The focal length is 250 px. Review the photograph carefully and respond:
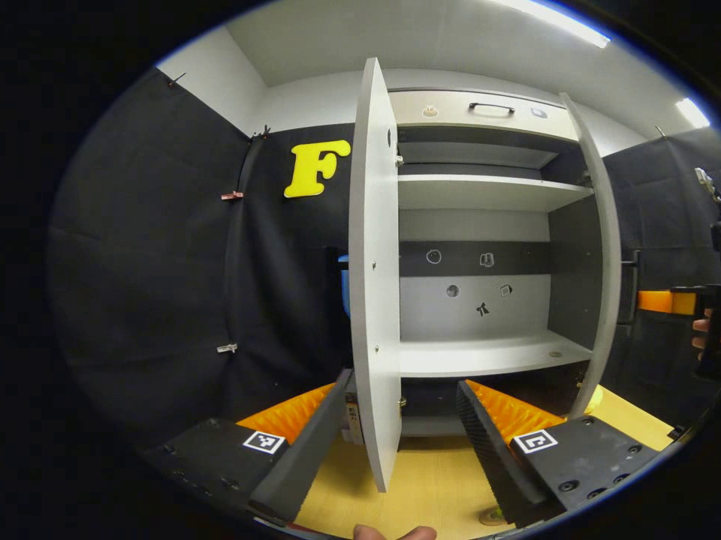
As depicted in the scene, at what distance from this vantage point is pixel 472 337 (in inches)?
25.43

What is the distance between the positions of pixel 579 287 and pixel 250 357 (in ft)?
4.241

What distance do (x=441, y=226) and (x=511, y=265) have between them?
0.884ft

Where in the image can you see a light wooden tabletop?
[439,481]

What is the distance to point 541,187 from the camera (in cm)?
40.3

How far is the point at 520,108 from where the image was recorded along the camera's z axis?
37.0 cm

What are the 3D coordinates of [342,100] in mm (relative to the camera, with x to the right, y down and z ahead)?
(-150, -1054, 1013)

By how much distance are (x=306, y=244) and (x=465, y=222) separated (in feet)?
2.095

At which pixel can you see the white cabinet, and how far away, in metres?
(477, 352), 0.519 metres

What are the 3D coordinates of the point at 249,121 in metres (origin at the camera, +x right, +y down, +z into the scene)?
(-0.712, -0.990, 1.055)

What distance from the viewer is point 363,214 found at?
8.66 inches

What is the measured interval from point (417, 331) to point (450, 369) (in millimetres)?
291

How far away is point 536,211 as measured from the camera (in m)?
0.605

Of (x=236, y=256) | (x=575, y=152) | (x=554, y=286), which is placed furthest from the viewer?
(x=236, y=256)

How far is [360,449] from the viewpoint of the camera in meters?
0.509

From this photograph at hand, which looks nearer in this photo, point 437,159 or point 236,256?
point 437,159

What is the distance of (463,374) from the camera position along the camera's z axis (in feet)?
1.382

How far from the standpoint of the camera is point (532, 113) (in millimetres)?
361

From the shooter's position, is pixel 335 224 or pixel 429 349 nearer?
pixel 429 349
